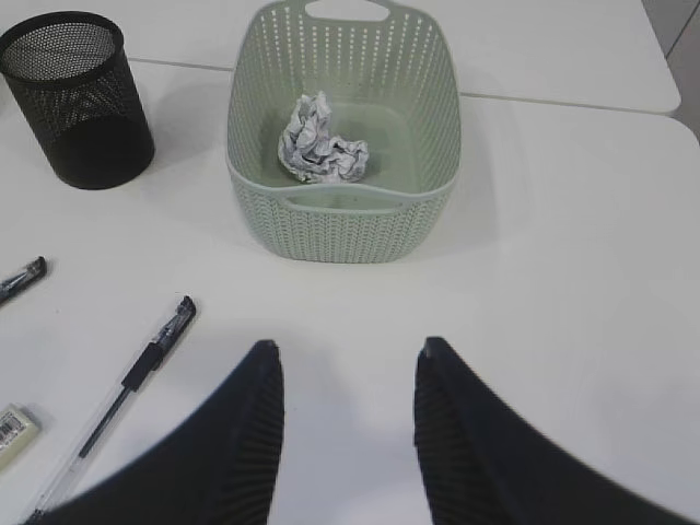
Answer left or right: which side of the hand is the pen holder at [63, 66] on in the photo? left
Looking at the photo, should the gripper move up or down to decrease its distance from the pen holder at [63, 66]? up
Would the gripper's fingertips need to travel 700 mm or less in a straight line to reach the eraser? Yes
Considering only vertical motion in the image, which direction moves the gripper toward the sage-green perforated plastic basket at [385, 73]? up
From the camera's view, is the gripper positioned to the right of the sage-green perforated plastic basket at [385, 73]? No
Would carrying the eraser to the sage-green perforated plastic basket at [385, 73] move it farther from the camera or closer to the camera? farther
